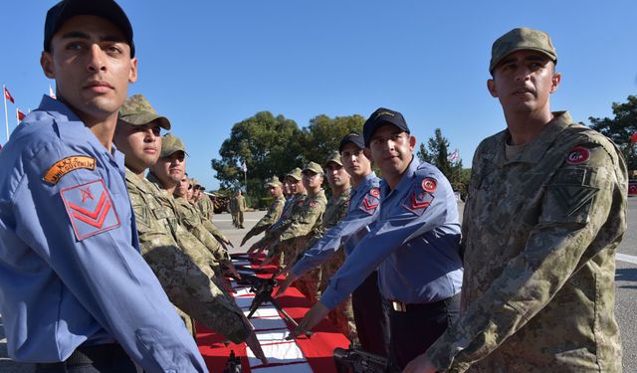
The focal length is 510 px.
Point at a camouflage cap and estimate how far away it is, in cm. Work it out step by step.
Location: (522, 44)
Edge pixels: (491, 50), (551, 41)
Span in the image = √((551 − 491)² + (50 − 41)²) = 61 px
Real span ≈ 19.7 cm
Distance from the camera = focal length × real span ÷ span in the image = 510 × 19.7 ÷ 61 = 164.7 cm
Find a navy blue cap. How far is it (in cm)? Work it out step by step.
Location: (381, 121)
Edge pixels: (362, 129), (402, 116)
Span in the image = √((402 − 362)² + (129 − 116)²) = 42 px
Real span ≈ 19.1 cm
Distance from the camera = focal length × real span ÷ span in the image = 510 × 19.1 ÷ 42 = 231.9 cm
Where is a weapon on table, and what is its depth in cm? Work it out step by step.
Location: (266, 296)
Edge pixels: (250, 279), (308, 336)
Span in the image = √((308 − 250)² + (336 − 279)²) = 81 px
Real span ≈ 42.7 cm
Distance from the camera = focal length × real span ÷ span in the image = 510 × 42.7 ÷ 81 = 268.9 cm
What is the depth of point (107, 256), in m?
1.152
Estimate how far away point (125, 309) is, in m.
1.156
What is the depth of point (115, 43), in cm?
137.3
